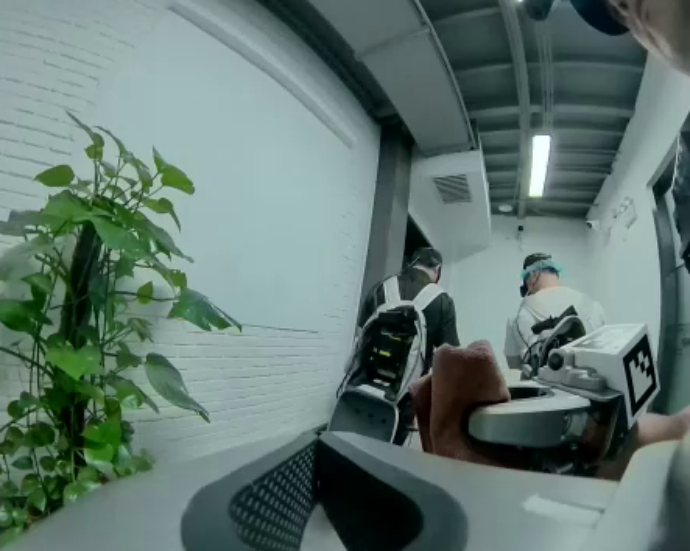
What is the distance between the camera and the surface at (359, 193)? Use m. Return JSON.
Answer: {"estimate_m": 2.140}
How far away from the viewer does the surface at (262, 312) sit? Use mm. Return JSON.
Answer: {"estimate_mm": 1328}
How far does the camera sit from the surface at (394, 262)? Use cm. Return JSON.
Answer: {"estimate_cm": 230.4}
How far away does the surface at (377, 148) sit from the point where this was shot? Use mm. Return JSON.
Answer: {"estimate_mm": 2433}
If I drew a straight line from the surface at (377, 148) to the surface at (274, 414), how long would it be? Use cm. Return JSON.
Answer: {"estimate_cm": 267.0}
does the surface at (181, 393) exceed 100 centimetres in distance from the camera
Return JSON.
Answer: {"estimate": false}
